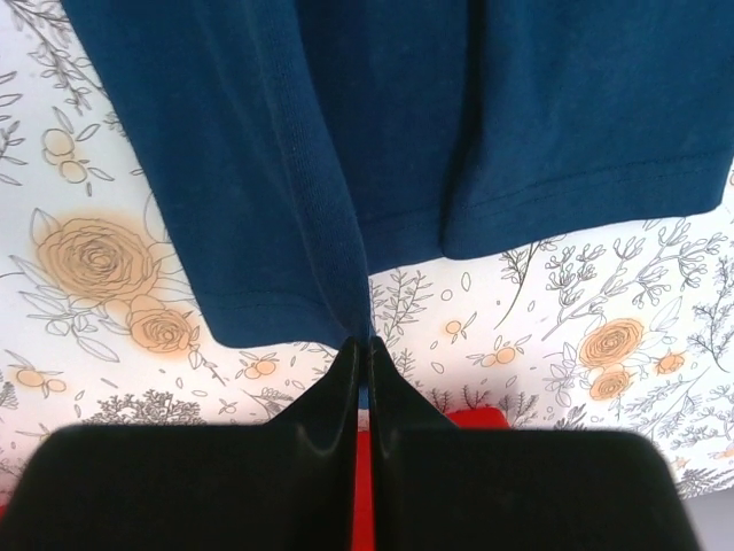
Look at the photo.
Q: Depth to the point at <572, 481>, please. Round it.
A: Approximately 3 cm.
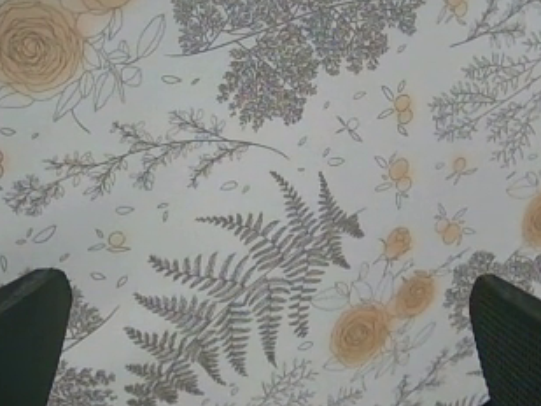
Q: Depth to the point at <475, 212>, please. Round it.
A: Approximately 41 cm.
